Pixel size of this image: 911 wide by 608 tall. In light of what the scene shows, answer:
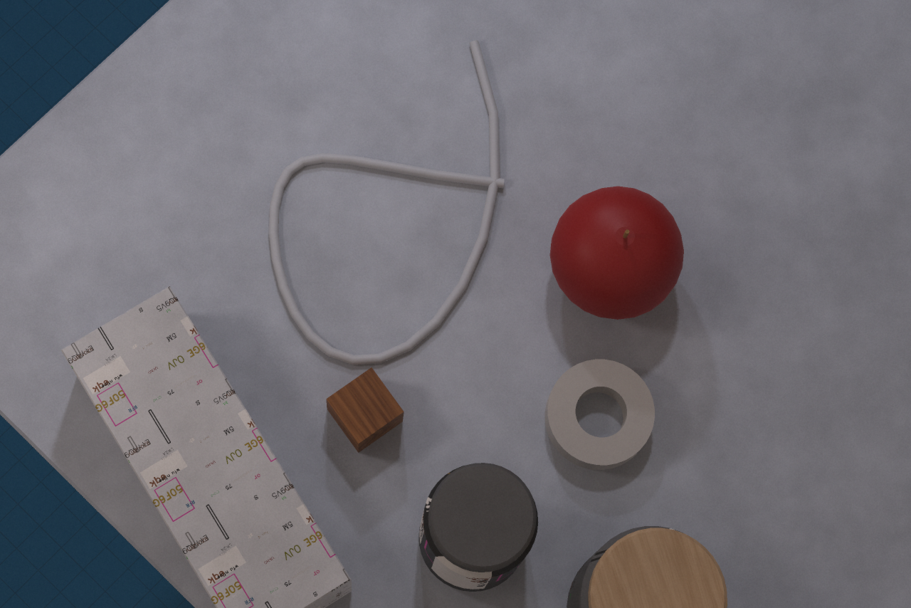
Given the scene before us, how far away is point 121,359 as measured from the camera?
113.3 centimetres

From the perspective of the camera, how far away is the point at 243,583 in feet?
3.626

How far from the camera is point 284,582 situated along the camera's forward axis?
110.7 centimetres

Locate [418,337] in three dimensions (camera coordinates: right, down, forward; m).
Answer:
(-0.023, 0.021, 1.212)

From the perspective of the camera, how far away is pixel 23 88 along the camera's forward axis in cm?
206.1

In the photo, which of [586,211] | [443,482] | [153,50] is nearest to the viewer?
[443,482]

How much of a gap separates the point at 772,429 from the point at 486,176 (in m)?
0.241

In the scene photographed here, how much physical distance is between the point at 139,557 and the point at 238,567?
0.871 meters

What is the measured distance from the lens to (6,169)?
1.231 meters

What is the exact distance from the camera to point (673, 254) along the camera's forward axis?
46.19 inches

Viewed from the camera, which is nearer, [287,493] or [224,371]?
[287,493]

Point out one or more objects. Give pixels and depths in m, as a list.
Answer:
- jar [477, 527]: 1.085 m
- box [205, 461]: 1.121 m

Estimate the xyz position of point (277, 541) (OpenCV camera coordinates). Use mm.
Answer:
(-102, 136, 1112)

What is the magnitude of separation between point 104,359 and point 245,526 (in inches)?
5.08

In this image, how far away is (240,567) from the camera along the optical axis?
3.633 ft

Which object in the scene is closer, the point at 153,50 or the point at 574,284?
the point at 574,284

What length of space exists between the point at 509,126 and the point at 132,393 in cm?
30.6

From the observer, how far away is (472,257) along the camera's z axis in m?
1.226
